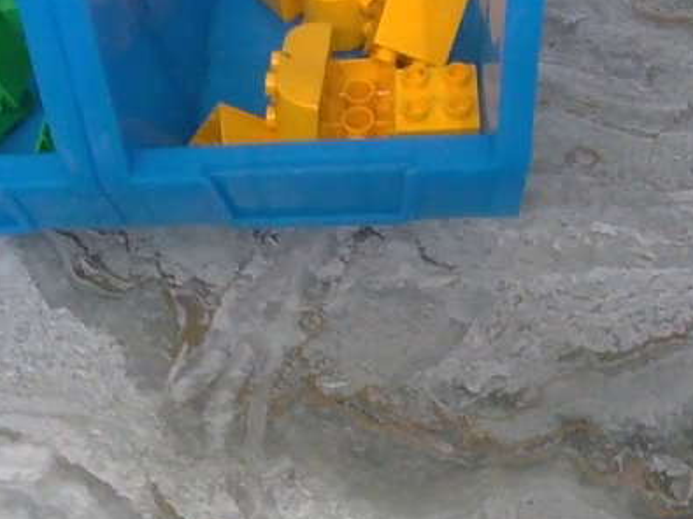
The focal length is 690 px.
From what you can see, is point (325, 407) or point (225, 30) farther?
point (225, 30)

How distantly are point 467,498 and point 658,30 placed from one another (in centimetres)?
23.6

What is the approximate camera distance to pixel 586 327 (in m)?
0.26

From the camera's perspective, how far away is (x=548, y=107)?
0.31m

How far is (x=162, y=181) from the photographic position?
0.25m

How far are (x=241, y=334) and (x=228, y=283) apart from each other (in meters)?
0.02

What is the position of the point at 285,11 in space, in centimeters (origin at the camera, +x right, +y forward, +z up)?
(-3.1, 34.5, 12.2)

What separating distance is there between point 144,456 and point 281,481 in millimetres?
54

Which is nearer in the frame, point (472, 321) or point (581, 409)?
point (581, 409)

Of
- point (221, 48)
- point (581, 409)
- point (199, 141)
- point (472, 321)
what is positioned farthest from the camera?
point (221, 48)

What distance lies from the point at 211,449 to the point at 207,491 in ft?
0.05

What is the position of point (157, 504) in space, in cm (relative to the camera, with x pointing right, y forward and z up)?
(-6.9, 24.2, -8.9)

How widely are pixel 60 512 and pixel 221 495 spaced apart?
0.06 metres

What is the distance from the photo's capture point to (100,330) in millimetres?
280

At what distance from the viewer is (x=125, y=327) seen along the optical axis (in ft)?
0.92

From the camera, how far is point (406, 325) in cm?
26.8

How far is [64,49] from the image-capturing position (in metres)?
0.23

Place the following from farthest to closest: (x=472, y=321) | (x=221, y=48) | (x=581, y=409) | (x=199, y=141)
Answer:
(x=221, y=48) > (x=199, y=141) > (x=472, y=321) > (x=581, y=409)

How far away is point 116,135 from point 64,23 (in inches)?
1.52

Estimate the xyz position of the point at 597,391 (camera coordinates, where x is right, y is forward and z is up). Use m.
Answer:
(0.091, 0.248, -0.048)

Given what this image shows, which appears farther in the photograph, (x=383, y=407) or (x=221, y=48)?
(x=221, y=48)

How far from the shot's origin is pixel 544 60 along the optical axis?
327 mm

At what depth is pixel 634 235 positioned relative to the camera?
27.7 cm
